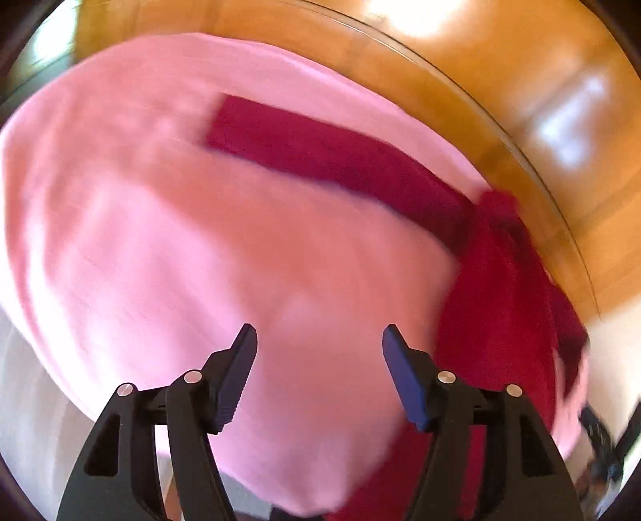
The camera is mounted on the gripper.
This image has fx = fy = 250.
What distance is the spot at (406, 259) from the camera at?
22.3 centimeters
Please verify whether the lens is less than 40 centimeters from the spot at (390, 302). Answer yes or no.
yes
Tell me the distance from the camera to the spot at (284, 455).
11.2 centimeters
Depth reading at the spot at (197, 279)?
13.6 centimeters
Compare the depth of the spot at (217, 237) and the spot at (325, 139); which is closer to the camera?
the spot at (217, 237)
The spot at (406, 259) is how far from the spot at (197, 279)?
18.0 centimeters
